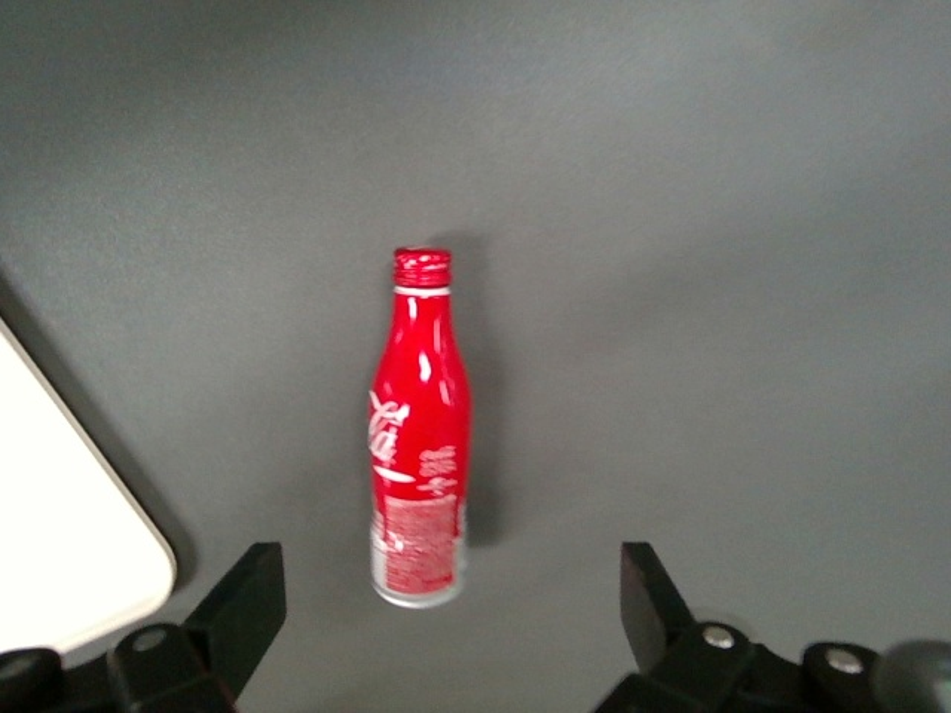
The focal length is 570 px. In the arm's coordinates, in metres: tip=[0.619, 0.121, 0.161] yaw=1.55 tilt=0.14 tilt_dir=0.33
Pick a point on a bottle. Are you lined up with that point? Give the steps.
Bottle: at (418, 431)
Spot straight below the gripper: (449, 402)
Error right in the image ~ -0.015 m
Error up in the image ~ -0.011 m
Image right, in the arm's axes = (cos(yaw), sin(yaw)) = (cos(1.55), sin(1.55)) = (0.021, 1.000)
Image up, in the arm's axes = (-sin(yaw), cos(yaw)) = (-1.000, 0.021)
Move = error right * image right + error up * image up = -0.015 * (0.021, 1.000) + (-0.011) * (-1.000, 0.021) = (0.011, -0.015) m
New position = tip + move = (0.619, 0.121) + (0.011, -0.015) = (0.630, 0.106) m
Length of the move = sqrt(0.011**2 + (-0.015)**2) = 0.019 m
Lined up (within 0.02 m)? 0.019 < 0.02, so yes
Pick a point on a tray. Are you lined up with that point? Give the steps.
Tray: at (67, 520)
Spot straight below the gripper: (449, 402)
Error right in the image ~ -0.219 m
Error up in the image ~ -0.075 m
Image right, in the arm's axes = (cos(yaw), sin(yaw)) = (cos(1.55), sin(1.55)) = (0.021, 1.000)
Image up, in the arm's axes = (-sin(yaw), cos(yaw)) = (-1.000, 0.021)
Move = error right * image right + error up * image up = -0.219 * (0.021, 1.000) + (-0.075) * (-1.000, 0.021) = (0.070, -0.221) m
New position = tip + move = (0.619, 0.121) + (0.070, -0.221) = (0.689, -0.100) m
Length of the move = sqrt(0.070**2 + (-0.221)**2) = 0.232 m
Lined up (within 0.02 m)? 0.232 >= 0.02, so no
